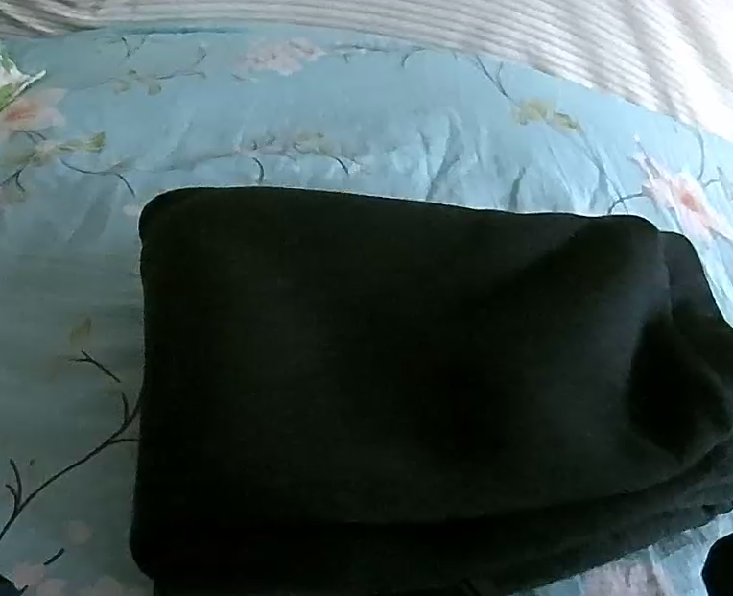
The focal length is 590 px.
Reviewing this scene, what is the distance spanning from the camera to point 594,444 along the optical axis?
157mm

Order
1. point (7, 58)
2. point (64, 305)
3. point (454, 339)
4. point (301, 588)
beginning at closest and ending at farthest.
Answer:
1. point (301, 588)
2. point (454, 339)
3. point (64, 305)
4. point (7, 58)

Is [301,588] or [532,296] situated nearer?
[301,588]

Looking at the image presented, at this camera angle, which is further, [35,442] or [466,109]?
[466,109]

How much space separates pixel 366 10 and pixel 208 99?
0.197 m

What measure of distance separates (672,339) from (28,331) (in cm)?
25.2

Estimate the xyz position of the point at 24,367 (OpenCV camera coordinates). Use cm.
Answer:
(-13.4, 2.4, 20.4)

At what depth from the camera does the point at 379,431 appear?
148mm

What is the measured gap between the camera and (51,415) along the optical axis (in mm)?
188

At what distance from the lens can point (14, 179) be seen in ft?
1.032

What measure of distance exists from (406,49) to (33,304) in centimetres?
41.3

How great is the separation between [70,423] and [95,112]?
299 millimetres

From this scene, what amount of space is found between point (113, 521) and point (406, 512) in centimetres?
9.2

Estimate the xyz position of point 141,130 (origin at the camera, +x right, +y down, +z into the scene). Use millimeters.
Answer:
(-150, -123, 384)

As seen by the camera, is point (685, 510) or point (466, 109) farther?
point (466, 109)

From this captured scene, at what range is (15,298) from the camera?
0.766ft

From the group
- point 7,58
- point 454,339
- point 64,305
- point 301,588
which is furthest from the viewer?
point 7,58

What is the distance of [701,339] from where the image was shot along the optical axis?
0.629 ft

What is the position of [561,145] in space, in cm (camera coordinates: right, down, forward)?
(16.3, -12.8, 45.8)

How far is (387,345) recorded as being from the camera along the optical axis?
169 mm

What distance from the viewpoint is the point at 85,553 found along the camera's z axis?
14.8 cm

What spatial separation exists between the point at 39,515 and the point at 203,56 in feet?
1.421

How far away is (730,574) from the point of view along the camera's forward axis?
0.119 metres
